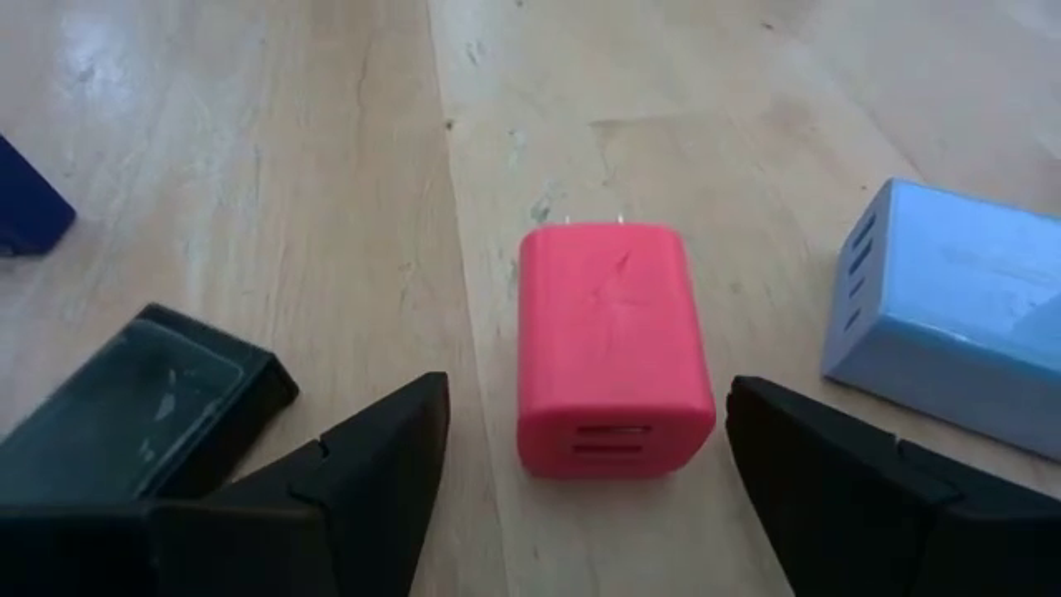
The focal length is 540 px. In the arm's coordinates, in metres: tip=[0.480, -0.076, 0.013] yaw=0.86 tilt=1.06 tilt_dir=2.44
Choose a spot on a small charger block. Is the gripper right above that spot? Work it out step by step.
Small charger block: pixel (617, 347)
Spot straight below the gripper: (585, 392)
Gap right in the image ≈ 0.003 m
Gap up in the image ≈ -0.007 m (measured parallel to the ground, though from here the point appears above the landing spot)
Image right, in the arm's axes = (cos(yaw), sin(yaw)) = (cos(0.86), sin(0.86)) = (0.652, 0.758)
Image up, in the arm's axes = (-sin(yaw), cos(yaw)) = (-0.758, 0.652)
Move = gap right * image right + gap up * image up = 0.003 * (0.652, 0.758) + (-0.007) * (-0.758, 0.652) = (0.007, -0.002) m
New position = tip + move = (0.480, -0.076) + (0.007, -0.002) = (0.487, -0.078) m
Distance to move = sqrt(0.007^2 + (-0.002)^2) = 0.007 m
Lined up (within 0.02 m)? 0.007 < 0.02, so yes
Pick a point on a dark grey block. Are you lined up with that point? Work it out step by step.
Dark grey block: pixel (123, 407)
Spot straight below the gripper: (585, 392)
Gap right in the image ≈ -0.085 m
Gap up in the image ≈ -0.009 m
Image right, in the arm's axes = (cos(yaw), sin(yaw)) = (cos(0.86), sin(0.86)) = (0.652, 0.758)
Image up, in the arm's axes = (-sin(yaw), cos(yaw)) = (-0.758, 0.652)
Move = gap right * image right + gap up * image up = -0.085 * (0.652, 0.758) + (-0.009) * (-0.758, 0.652) = (-0.049, -0.070) m
New position = tip + move = (0.480, -0.076) + (-0.049, -0.070) = (0.431, -0.146) m
Distance to move = sqrt((-0.049)^2 + (-0.070)^2) = 0.085 m
Lined up (within 0.02 m)? 0.085 >= 0.02, so no
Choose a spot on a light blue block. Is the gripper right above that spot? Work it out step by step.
Light blue block: pixel (960, 339)
Spot straight below the gripper: (585, 392)
Gap right in the image ≈ 0.066 m
Gap up in the image ≈ 0.000 m
Image right, in the arm's axes = (cos(yaw), sin(yaw)) = (cos(0.86), sin(0.86)) = (0.652, 0.758)
Image up, in the arm's axes = (-sin(yaw), cos(yaw)) = (-0.758, 0.652)
Move = gap right * image right + gap up * image up = 0.066 * (0.652, 0.758) + 0.000 * (-0.758, 0.652) = (0.043, 0.050) m
New position = tip + move = (0.480, -0.076) + (0.043, 0.050) = (0.523, -0.026) m
Distance to move = sqrt(0.043^2 + 0.050^2) = 0.066 m
Lined up (within 0.02 m)? 0.066 >= 0.02, so no
